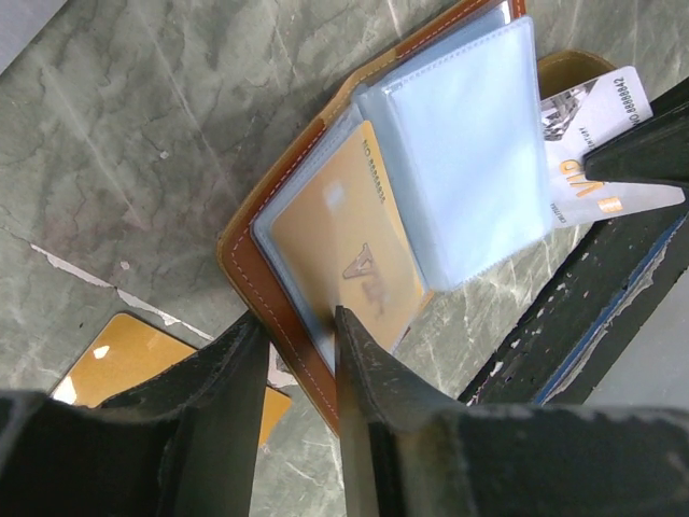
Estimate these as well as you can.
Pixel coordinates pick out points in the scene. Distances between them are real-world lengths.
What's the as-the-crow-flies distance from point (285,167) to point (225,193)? 2.8 centimeters
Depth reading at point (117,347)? 14.7 centimeters
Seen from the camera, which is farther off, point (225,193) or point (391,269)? point (391,269)
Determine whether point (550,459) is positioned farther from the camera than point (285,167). no
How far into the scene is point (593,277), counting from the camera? 28.8 centimeters
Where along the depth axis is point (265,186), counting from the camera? 12.7 centimeters
